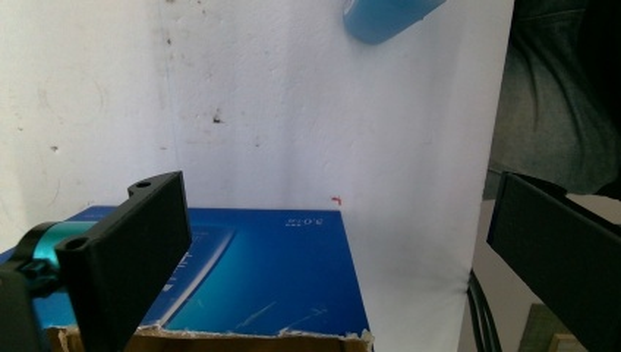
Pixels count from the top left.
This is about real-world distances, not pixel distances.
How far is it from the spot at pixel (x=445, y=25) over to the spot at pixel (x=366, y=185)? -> I'd say 15.5cm.
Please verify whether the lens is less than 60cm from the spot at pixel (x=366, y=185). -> yes
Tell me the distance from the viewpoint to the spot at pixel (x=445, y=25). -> 27.0cm or so.
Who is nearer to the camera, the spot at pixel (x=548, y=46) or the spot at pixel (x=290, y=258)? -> The spot at pixel (x=290, y=258) is nearer.
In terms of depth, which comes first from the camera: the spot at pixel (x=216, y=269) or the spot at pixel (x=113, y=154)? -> The spot at pixel (x=216, y=269) is nearer the lens.
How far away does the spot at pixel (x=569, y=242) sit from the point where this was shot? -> It's roughly 7.2cm from the lens.
